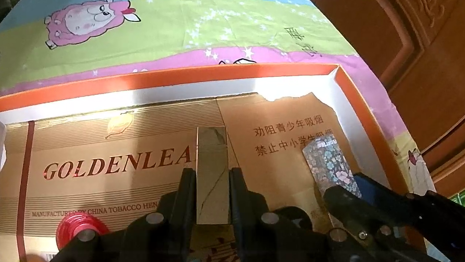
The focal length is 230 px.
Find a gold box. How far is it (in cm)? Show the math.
Pixel: (212, 172)
Endpoints: (197, 176), (228, 176)
Apparent size = 228 - 197 = 31 px
Physical size ≈ 1.7 cm
Distance from the camera = focal length * physical size / apparent size = 230 * 1.7 / 31 = 12.6 cm
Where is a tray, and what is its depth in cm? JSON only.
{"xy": [157, 80], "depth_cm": 14.2}
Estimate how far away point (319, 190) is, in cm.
13.7
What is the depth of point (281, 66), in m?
0.16
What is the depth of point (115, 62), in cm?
18.2
